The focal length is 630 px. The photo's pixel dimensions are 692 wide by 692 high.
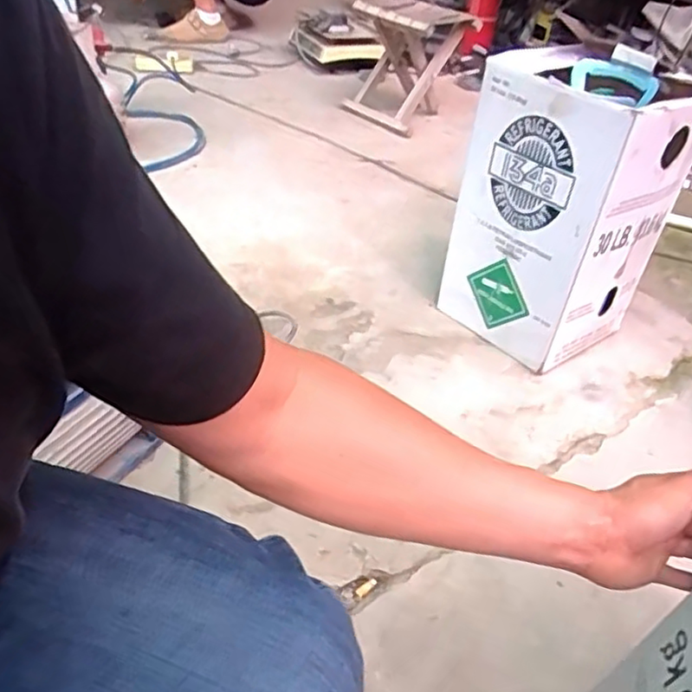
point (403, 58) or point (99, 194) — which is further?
point (403, 58)

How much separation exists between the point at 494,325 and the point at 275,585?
2.644ft

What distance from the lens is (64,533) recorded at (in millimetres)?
338

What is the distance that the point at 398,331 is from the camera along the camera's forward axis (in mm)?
1080

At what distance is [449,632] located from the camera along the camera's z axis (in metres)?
0.699

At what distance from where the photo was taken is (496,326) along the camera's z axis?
3.465ft

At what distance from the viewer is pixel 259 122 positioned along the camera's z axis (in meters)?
1.839

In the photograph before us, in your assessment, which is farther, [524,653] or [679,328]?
[679,328]

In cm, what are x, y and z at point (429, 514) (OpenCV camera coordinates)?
(5.5, 11.2, 40.6)

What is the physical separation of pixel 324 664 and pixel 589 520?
220 millimetres

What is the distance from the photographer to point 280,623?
0.978 feet

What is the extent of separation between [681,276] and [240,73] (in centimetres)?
144.2

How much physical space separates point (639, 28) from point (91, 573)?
2.215m

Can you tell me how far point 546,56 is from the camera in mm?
1008

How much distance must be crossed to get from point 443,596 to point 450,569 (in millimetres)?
42

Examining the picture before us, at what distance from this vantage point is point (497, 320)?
1050 mm

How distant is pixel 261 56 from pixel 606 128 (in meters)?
1.655

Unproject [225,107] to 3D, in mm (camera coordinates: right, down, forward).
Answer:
(-334, -658, 1873)

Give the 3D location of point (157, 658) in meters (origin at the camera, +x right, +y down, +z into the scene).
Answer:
(-0.088, 0.145, 0.283)

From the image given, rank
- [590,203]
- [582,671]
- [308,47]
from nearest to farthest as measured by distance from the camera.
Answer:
[582,671] < [590,203] < [308,47]

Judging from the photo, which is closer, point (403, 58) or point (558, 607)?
point (558, 607)

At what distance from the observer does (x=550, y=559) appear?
42.6cm

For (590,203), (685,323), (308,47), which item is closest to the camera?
(590,203)
